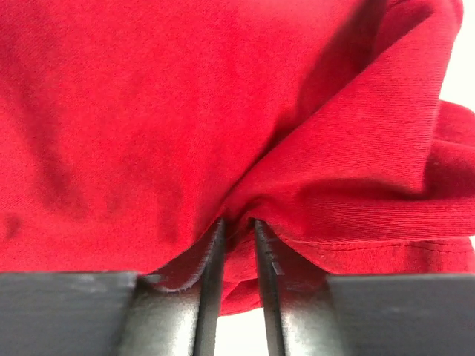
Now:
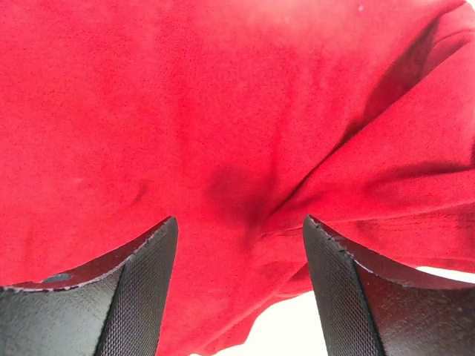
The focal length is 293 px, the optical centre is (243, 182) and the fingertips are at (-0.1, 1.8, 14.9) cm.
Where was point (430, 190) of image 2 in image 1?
[369, 217]
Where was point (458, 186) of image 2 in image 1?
[399, 218]
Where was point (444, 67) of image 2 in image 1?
[400, 50]
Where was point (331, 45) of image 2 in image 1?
[247, 11]
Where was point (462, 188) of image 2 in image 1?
[403, 221]
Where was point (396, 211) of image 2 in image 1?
[331, 237]
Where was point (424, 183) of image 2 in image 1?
[363, 206]
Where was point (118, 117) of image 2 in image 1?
out of view
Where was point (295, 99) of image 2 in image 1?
[202, 94]
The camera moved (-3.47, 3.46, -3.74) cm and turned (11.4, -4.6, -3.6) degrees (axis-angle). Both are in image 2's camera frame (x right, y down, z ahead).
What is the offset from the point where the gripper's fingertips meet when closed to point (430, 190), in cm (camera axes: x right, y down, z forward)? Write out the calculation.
Same point in image 1: (369, 217)
Lens distortion: small
With the camera's turn undone = (369, 217) rotated by (-11.4, 4.6, 3.6) degrees = (400, 291)
Parallax in y = 291 − 190 = 101 px
Pixels from centre = 291 − 182 = 109 px
Depth = (focal length × move down − pixels from centre × move ahead) / parallax = (293 × 3.46 − 109 × (-3.74)) / 101 = (1013.78 − (-407.66)) / 101 = 1421.44 / 101 = 14.1 cm
Right of the camera = (x − centre x) × depth / focal length = (430 − 243) × 14.1 / 293 = 9.0 cm
Down from the camera = (y − centre y) × depth / focal length = (190 − 182) × 14.1 / 293 = 0.4 cm
Offset = (right, down, depth) − fingertips = (9.0, 0.4, 14.1) − (-0.1, 1.8, 14.9) = (9.1, -1.4, -0.8) cm
Between the fingers? no
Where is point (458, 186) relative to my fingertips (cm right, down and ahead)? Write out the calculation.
Same point in image 1: (399, 218)
Lens distortion: small
With the camera's turn undone = (399, 218) rotated by (-11.4, 4.6, 3.6) degrees = (435, 295)
Parallax in y = 295 − 186 = 109 px
Pixels from centre = 295 − 182 = 113 px
Depth = (focal length × move down − pixels from centre × move ahead) / parallax = (293 × 3.46 − 113 × (-3.74)) / 109 = (1013.78 − (-422.62)) / 109 = 1436.4 / 109 = 13.2 cm
Right of the camera ≈ 9.9 cm
Down from the camera ≈ 0.2 cm
Offset = (right, down, depth) − fingertips = (9.9, 0.2, 13.2) − (-0.1, 1.8, 14.9) = (10.0, -1.6, -1.7) cm
Between the fingers? no
